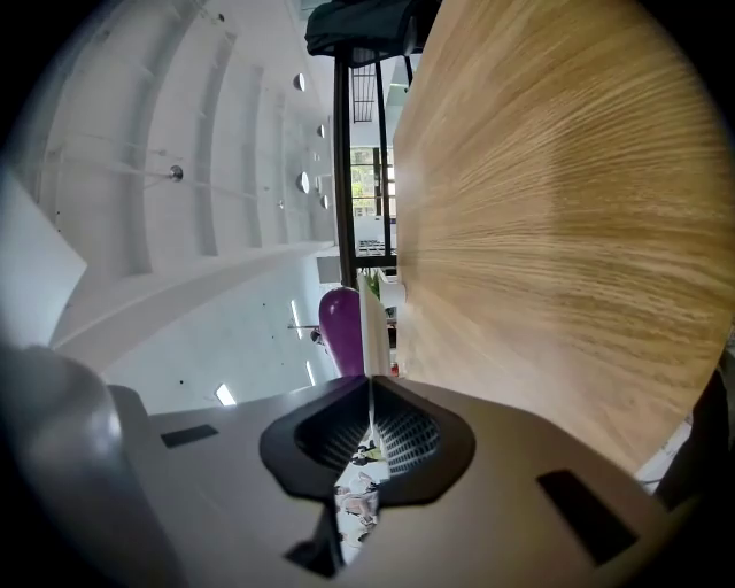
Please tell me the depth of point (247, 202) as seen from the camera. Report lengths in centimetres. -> Somewhere near 342.3 centimetres.
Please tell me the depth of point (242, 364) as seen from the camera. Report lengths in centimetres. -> Somewhere near 316.0 centimetres.
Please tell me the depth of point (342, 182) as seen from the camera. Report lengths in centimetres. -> Somewhere near 70.1 centimetres.
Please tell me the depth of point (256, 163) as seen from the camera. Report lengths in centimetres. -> Somewhere near 351.0 centimetres.
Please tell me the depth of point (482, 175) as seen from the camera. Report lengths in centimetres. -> Somewhere near 16.0 centimetres.
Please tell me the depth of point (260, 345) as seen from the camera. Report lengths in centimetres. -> Somewhere near 394.3 centimetres.
